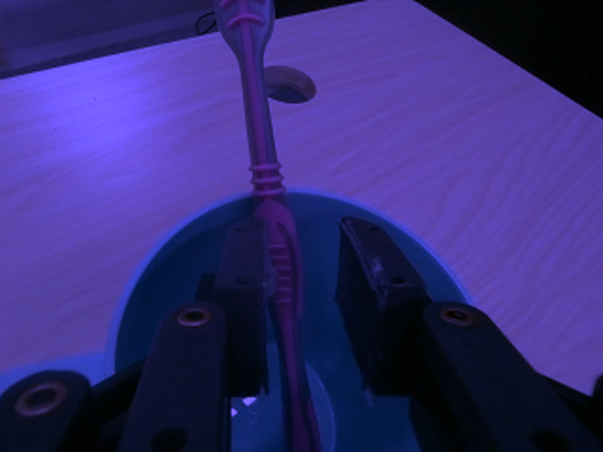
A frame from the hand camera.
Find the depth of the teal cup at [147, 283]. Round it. The distance from the camera to the teal cup at [147, 283] is 8 centimetres.
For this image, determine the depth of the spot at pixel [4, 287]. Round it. The spot at pixel [4, 287] appears at a camera distance of 18 centimetres.
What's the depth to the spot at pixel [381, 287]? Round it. From the viewpoint of this photo, the spot at pixel [381, 287] is 8 centimetres away.
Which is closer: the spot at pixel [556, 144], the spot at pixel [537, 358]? Between the spot at pixel [556, 144] and the spot at pixel [537, 358], the one closer to the camera is the spot at pixel [537, 358].
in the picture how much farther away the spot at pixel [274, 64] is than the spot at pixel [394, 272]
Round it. How much farther the spot at pixel [274, 64] is than the spot at pixel [394, 272] from the camera: 26 centimetres.
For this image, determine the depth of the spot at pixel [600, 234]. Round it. The distance between the lens and the spot at pixel [600, 234] is 30 centimetres.
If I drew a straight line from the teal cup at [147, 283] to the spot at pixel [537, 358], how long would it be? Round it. The real-world distance between the teal cup at [147, 283] and the spot at pixel [537, 358] is approximately 22 centimetres.
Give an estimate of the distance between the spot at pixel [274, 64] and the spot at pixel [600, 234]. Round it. In the real scene, the spot at pixel [274, 64] and the spot at pixel [600, 234] are separated by 27 centimetres, point to point.
